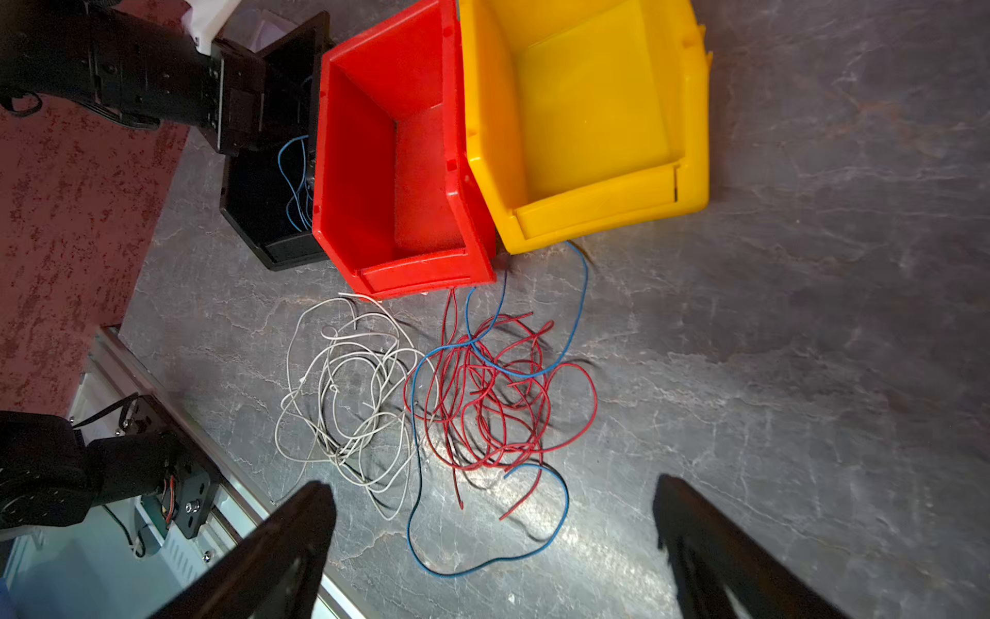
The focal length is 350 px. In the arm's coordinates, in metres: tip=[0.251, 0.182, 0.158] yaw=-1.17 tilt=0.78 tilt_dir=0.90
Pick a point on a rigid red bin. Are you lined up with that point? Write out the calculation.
Rigid red bin: at (407, 277)
Going straight down, the gripper lands at: (589, 431)
Gap right in the image ≈ -0.120 m
Gap up in the image ≈ 0.101 m
Image right, in the arm's axes = (cos(yaw), sin(yaw)) = (cos(-1.17), sin(-1.17)) = (0.390, -0.921)
Image up, in the arm's axes = (-sin(yaw), cos(yaw)) = (0.921, 0.390)
Move = gap right · image right + gap up · image up = -0.120 · (0.390, -0.921) + 0.101 · (0.921, 0.390) = (0.046, 0.150) m
Target = tip + move = (0.251, 0.182) + (0.046, 0.150) = (0.297, 0.332) m
Length of the move = √(0.046² + 0.150²) = 0.157 m
Lined up (within 0.02 m)? 0.157 ≥ 0.02, so no
